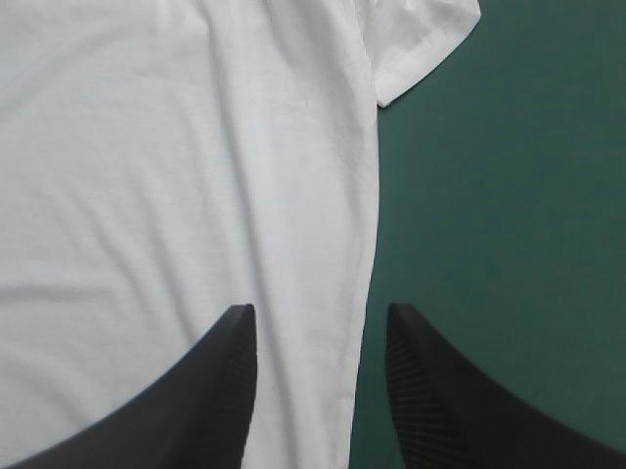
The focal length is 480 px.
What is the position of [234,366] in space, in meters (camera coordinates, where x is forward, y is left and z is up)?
(0.096, 0.015, -0.031)

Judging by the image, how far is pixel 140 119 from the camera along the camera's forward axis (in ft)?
1.37

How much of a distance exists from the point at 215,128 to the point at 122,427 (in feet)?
1.18

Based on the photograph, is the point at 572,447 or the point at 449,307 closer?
the point at 572,447

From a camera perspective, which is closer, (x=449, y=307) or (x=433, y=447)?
(x=433, y=447)

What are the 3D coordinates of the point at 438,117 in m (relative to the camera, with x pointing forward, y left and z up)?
(0.403, -0.105, 0.078)

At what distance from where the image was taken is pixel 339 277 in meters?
0.37

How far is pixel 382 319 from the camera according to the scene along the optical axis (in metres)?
0.36

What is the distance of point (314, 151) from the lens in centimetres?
40.1

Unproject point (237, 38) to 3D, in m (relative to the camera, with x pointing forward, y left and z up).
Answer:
(0.431, 0.066, 0.154)

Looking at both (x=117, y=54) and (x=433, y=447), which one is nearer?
(x=433, y=447)

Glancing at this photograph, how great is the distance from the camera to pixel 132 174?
0.41 metres

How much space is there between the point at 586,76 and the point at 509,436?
0.42m

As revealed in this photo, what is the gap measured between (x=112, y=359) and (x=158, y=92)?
0.732ft

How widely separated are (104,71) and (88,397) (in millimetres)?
271

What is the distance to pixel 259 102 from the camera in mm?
414

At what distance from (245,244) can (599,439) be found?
28.5cm

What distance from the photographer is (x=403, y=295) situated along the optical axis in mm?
367

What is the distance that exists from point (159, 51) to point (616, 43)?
39.2 cm

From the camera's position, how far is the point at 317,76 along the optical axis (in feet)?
1.36

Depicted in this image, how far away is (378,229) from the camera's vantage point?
38.1 centimetres
